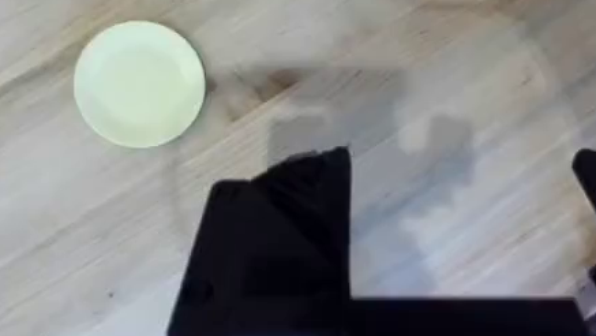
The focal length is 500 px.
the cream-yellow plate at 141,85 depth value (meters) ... 0.46
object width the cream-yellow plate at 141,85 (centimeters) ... 12
